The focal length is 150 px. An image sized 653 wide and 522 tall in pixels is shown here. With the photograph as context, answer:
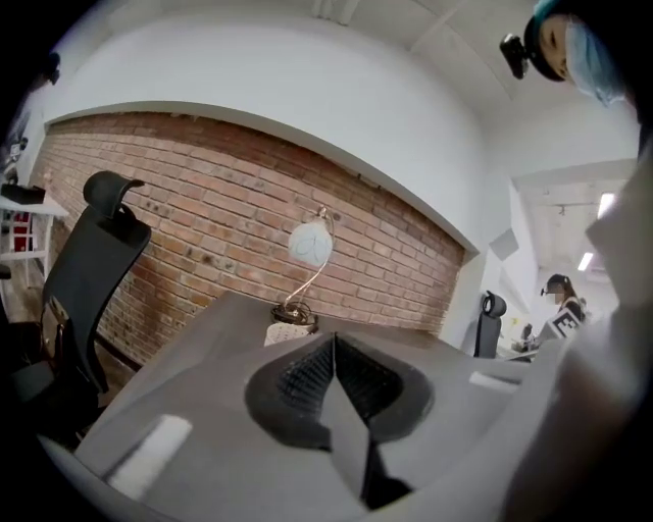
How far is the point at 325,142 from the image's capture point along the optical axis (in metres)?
0.496

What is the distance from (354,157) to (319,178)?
17.7 cm

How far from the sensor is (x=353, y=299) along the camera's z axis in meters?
0.723

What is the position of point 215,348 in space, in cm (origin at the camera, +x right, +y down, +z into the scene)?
(-23.5, 18.4, 25.1)

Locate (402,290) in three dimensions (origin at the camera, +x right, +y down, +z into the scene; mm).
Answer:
(412, 171, 809)

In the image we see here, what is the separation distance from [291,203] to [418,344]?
2.879ft

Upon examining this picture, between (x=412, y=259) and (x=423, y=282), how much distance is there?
0.187 metres

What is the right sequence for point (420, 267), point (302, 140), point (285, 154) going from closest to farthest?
point (302, 140), point (285, 154), point (420, 267)

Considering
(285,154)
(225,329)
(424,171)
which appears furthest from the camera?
(424,171)

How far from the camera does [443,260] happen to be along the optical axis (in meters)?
0.903

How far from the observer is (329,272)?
67.8cm

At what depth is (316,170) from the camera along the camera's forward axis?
0.627m

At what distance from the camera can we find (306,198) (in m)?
0.625

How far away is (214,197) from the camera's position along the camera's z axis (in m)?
0.517

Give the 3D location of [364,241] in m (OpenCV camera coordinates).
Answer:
(0.169, -0.089, 0.718)

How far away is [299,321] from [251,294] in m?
0.260

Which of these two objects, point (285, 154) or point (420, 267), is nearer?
point (285, 154)

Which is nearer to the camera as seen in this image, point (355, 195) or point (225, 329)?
point (225, 329)

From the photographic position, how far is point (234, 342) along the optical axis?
0.973 feet

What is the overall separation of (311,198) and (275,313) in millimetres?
478

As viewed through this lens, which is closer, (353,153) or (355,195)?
(353,153)

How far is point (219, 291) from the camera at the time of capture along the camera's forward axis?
548 mm

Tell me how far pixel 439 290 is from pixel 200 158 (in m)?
1.526
